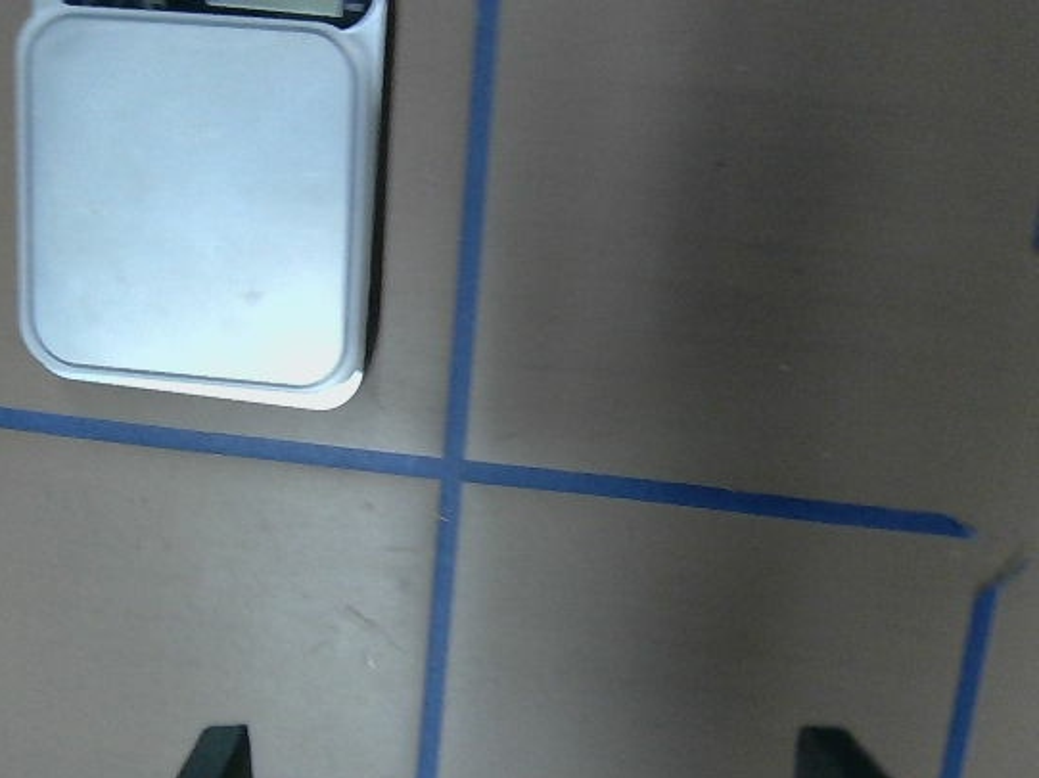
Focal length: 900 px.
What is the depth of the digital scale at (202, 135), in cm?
38.0
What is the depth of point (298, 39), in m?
0.367
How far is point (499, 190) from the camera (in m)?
0.393
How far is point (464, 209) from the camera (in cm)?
39.3
